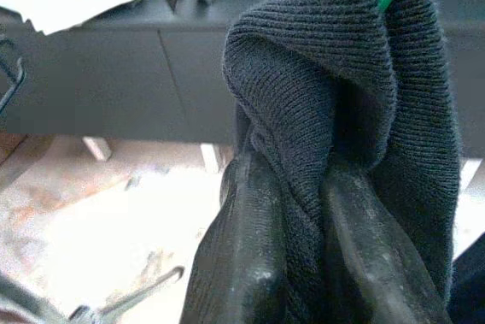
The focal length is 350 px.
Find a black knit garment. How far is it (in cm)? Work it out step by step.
Position in the image: (328, 73)
Edges: (271, 165), (455, 119)
Span in pixels = sqrt((455 - 271)**2 + (165 - 119)**2) = 190 px
Actual span ~ 3.9 cm
Depth = focal length * actual span / span in pixels = 350 * 3.9 / 190 = 7.2 cm
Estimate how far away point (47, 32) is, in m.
0.632
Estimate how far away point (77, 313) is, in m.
0.521
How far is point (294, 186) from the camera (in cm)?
7.3
